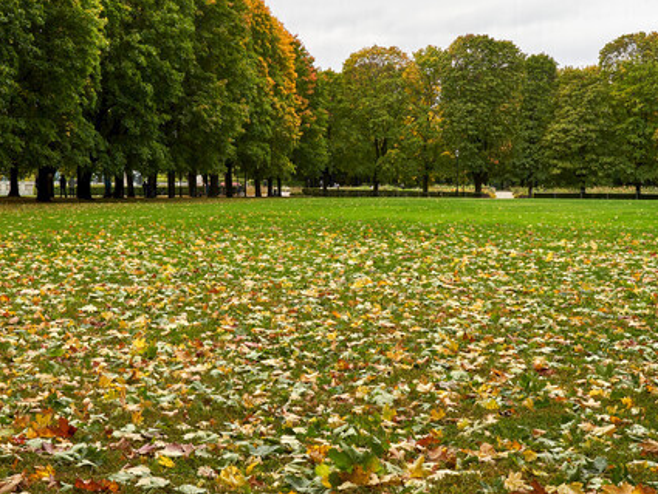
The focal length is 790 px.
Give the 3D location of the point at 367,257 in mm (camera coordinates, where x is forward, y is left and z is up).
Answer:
(17659, -837, -231)

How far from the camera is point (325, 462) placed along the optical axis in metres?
5.40

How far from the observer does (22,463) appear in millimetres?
5304

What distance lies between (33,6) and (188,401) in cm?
3032

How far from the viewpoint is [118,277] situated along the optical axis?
13598mm

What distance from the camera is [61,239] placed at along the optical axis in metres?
19.6

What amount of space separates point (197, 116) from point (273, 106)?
1461 cm

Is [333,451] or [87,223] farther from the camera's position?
[87,223]

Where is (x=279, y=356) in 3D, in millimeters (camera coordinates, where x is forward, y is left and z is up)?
(8445, 538, -1163)

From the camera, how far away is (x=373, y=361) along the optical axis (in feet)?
27.3

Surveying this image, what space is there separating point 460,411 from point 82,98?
113 ft

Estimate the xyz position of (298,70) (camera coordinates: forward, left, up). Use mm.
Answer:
(76717, 3115, 17227)

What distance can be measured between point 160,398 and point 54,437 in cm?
117

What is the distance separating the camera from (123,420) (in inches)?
247

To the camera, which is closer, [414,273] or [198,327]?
[198,327]

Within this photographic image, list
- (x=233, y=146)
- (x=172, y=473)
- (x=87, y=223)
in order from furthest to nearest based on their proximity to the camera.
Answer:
(x=233, y=146), (x=87, y=223), (x=172, y=473)

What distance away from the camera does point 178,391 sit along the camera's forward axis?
23.2ft

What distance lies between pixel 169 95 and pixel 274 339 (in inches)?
1522

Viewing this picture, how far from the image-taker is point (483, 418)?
6.48 m

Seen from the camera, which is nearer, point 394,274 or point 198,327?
point 198,327

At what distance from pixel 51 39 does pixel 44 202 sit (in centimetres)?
937

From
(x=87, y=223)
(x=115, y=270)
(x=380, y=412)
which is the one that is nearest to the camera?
(x=380, y=412)

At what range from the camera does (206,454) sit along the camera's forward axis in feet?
18.3
